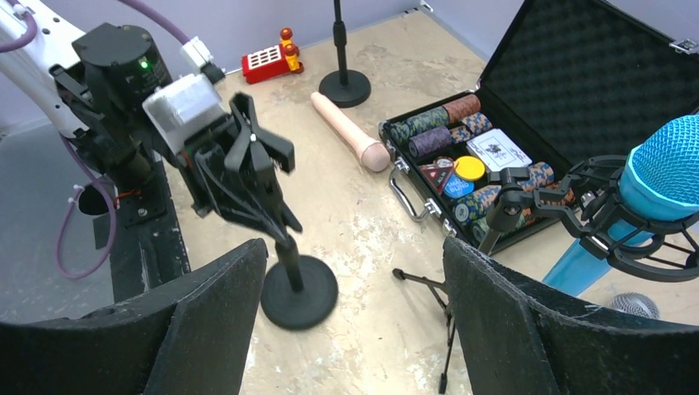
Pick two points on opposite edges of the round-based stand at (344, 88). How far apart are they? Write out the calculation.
Actual size: about 10.6 cm
Endpoints: (319, 88), (370, 88)
Apparent size = 370 - 319 = 51 px
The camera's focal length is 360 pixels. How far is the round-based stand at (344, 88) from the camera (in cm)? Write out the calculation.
Depth = focal length * actual size / apparent size = 360 * 10.6 / 51 = 74.8 cm
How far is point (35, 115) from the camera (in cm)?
73.6
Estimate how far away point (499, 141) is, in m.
0.616
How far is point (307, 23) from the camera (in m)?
0.871
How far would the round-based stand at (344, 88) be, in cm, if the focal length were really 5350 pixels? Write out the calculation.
Depth = focal length * actual size / apparent size = 5350 * 10.6 / 51 = 1112.0 cm
